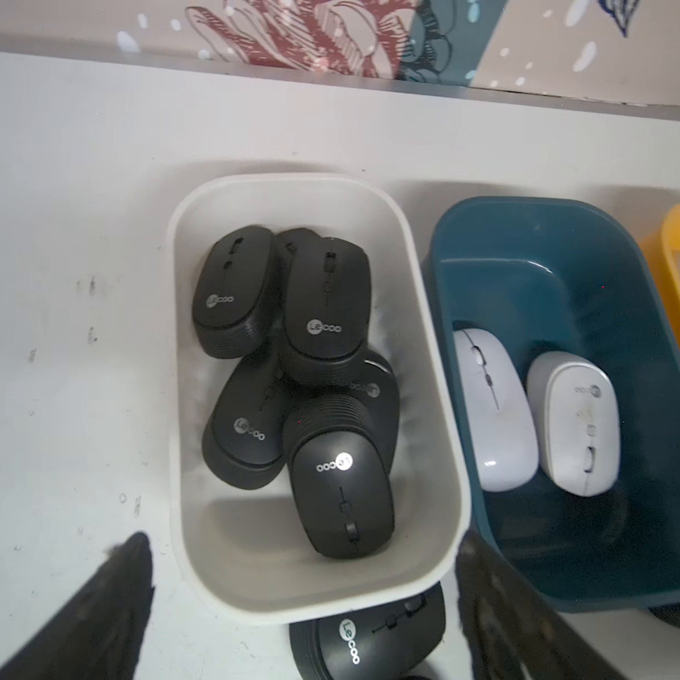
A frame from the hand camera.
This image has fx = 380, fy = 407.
From the camera's view, which way should the gripper move to get away from the stray mouse @ (495, 400): left or right?
(A) left (B) right
=> A
If the arm must stay on the far side of the stray mouse @ (495, 400) from the glossy black oval plastic mouse @ (329, 287), which side of the stray mouse @ (495, 400) should it be on, left or right?
(A) right (B) left
=> A
